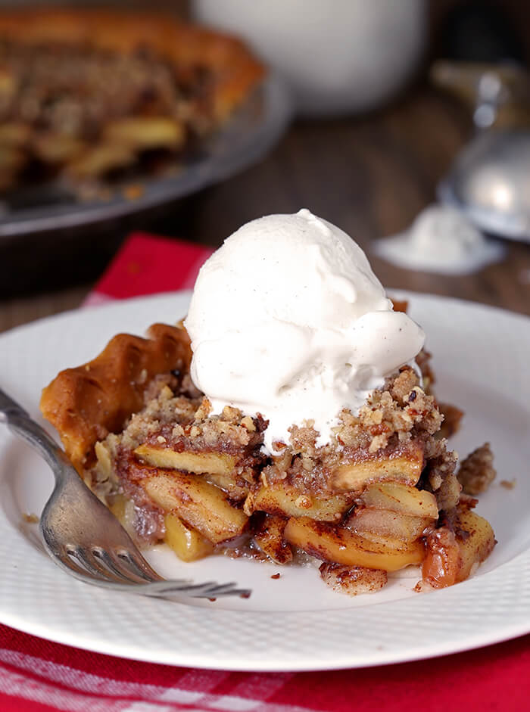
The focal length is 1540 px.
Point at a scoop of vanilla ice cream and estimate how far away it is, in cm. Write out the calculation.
Location: (294, 325)
Edge pixels: (203, 268), (382, 382)
Apparent size = √((382 − 203)² + (382 − 268)²) = 212 px
True size ≈ 5.6 cm
Depth = focal length × true size / apparent size = 1540 × 5.6 / 212 = 40.7 cm
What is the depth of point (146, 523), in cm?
41.7
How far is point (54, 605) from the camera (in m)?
0.37
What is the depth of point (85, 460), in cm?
42.7
